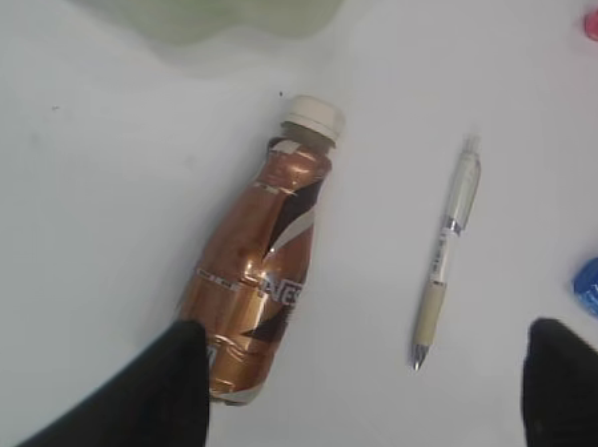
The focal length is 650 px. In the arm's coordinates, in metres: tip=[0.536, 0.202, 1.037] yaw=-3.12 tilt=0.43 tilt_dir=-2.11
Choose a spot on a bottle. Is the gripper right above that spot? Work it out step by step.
Bottle: at (243, 290)
Spot straight below the gripper: (259, 255)
Offset right in the image ≈ -0.007 m
Offset up in the image ≈ -0.017 m
Image right, in the arm's axes = (cos(yaw), sin(yaw)) = (cos(-3.12), sin(-3.12)) = (-1.000, -0.022)
Image up, in the arm's axes = (-sin(yaw), cos(yaw)) = (0.022, -1.000)
Move = offset right × image right + offset up × image up = -0.007 × (-1.000, -0.022) + (-0.017) × (0.022, -1.000) = (0.007, 0.017) m
Target = tip + move = (0.536, 0.202) + (0.007, 0.017) = (0.543, 0.219) m
Distance to move = √(0.007² + 0.017²) = 0.018 m
Lined up (within 0.02 m)? 0.018 < 0.02, so yes
